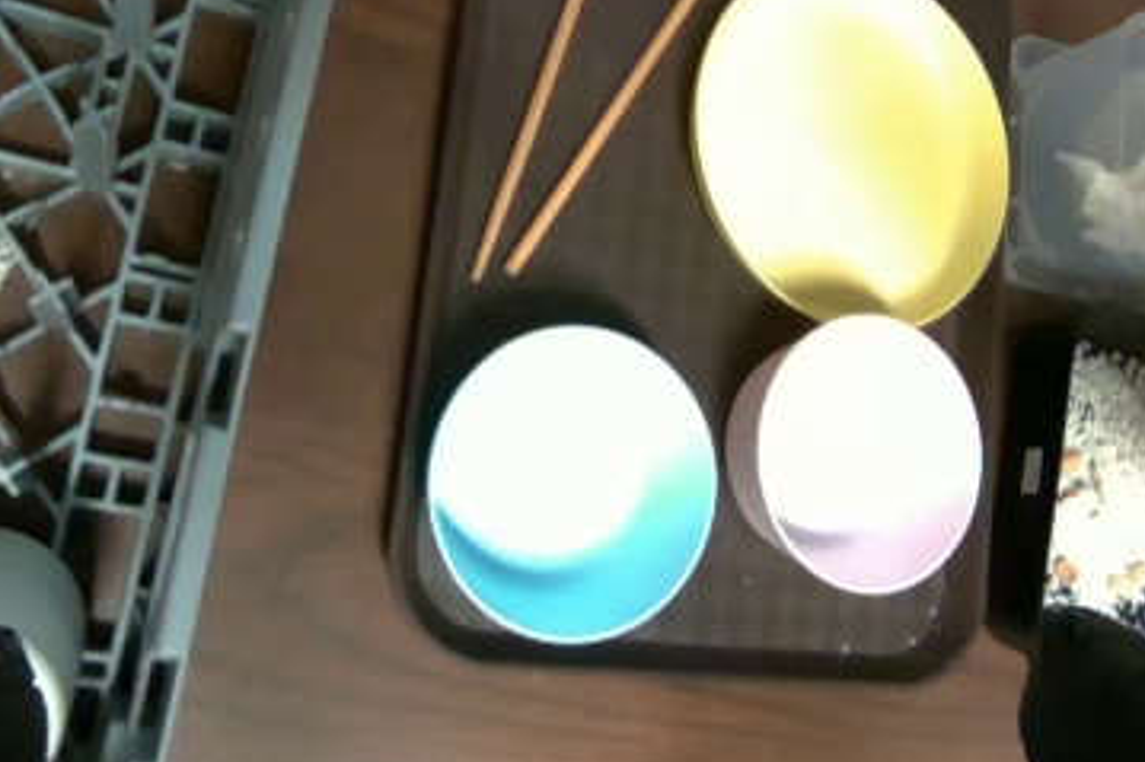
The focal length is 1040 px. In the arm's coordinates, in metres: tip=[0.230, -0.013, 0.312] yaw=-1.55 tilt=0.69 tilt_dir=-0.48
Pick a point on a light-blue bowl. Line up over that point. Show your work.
Light-blue bowl: pixel (575, 470)
Spot straight below the gripper: (222, 518)
Offset right in the picture ≈ 0.156 m
Offset up in the picture ≈ 0.013 m
Picture right, in the arm's axes = (cos(yaw), sin(yaw)) = (cos(-1.55), sin(-1.55)) = (0.021, -1.000)
Picture up, in the arm's axes = (-sin(yaw), cos(yaw)) = (1.000, 0.021)
Move = offset right × picture right + offset up × picture up = 0.156 × (0.021, -1.000) + 0.013 × (1.000, 0.021) = (0.016, -0.156) m
Goal = tip + move = (0.230, -0.013) + (0.016, -0.156) = (0.246, -0.169) m
Length of the move = √(0.016² + (-0.156)²) = 0.157 m
Lined up before the move (within 0.02 m)? 0.157 ≥ 0.02, so no
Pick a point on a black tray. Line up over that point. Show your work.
Black tray: pixel (629, 272)
Spot straight below the gripper: (222, 518)
Offset right in the picture ≈ 0.184 m
Offset up in the picture ≈ 0.102 m
Picture right, in the arm's axes = (cos(yaw), sin(yaw)) = (cos(-1.55), sin(-1.55)) = (0.021, -1.000)
Picture up, in the arm's axes = (-sin(yaw), cos(yaw)) = (1.000, 0.021)
Move = offset right × picture right + offset up × picture up = 0.184 × (0.021, -1.000) + 0.102 × (1.000, 0.021) = (0.106, -0.182) m
Goal = tip + move = (0.230, -0.013) + (0.106, -0.182) = (0.336, -0.195) m
Length of the move = √(0.106² + (-0.182)²) = 0.211 m
Lined up before the move (within 0.02 m)? 0.211 ≥ 0.02, so no
